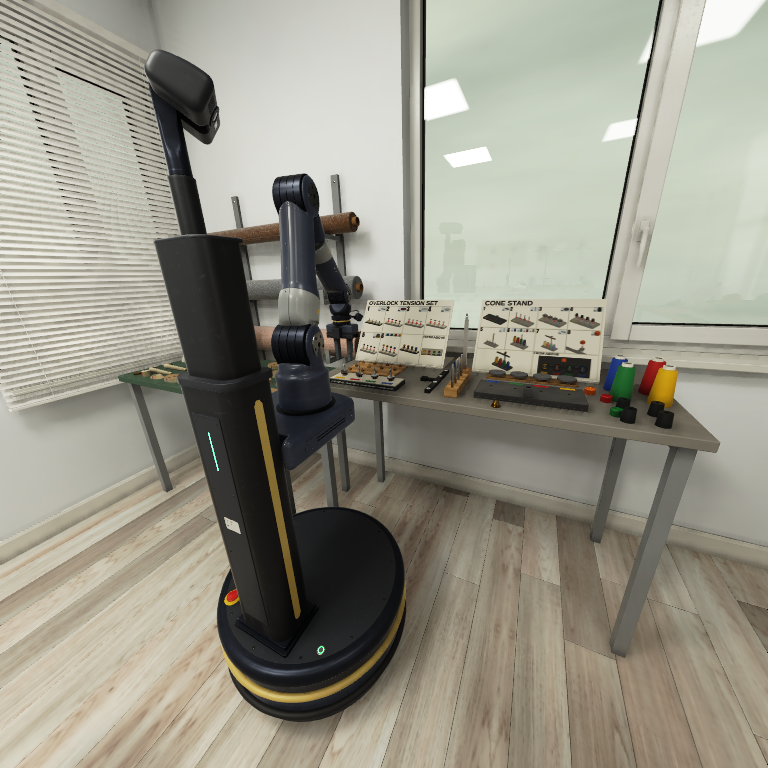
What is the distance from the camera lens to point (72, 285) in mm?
1426

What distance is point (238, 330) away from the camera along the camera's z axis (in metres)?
0.558

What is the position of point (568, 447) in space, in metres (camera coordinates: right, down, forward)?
(0.847, 0.292, 1.392)

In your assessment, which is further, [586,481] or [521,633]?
[586,481]

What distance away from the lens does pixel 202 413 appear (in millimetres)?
594

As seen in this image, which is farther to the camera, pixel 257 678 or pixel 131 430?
pixel 131 430

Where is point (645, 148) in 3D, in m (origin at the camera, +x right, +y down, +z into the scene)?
(0.907, -0.817, 1.051)

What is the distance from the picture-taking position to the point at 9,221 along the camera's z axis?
1239 mm

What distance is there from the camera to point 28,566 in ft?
4.388

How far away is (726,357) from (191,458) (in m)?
2.801

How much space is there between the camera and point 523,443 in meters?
1.478

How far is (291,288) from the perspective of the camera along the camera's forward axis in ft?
2.459

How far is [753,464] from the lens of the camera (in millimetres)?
1123

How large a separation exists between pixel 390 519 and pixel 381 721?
2.407ft

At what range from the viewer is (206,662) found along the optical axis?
3.191ft

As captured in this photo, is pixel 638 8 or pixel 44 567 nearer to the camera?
pixel 44 567

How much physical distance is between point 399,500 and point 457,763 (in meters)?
0.951

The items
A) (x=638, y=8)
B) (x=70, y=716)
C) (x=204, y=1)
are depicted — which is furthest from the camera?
(x=638, y=8)

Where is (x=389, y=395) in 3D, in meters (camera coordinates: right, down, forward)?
(0.018, 0.038, 0.994)

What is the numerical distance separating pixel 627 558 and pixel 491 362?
101.5 centimetres

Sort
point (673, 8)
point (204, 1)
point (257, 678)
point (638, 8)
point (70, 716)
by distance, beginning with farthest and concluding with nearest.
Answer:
point (638, 8)
point (204, 1)
point (673, 8)
point (70, 716)
point (257, 678)

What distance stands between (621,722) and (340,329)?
137.0 centimetres

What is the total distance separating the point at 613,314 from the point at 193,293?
145.6 cm
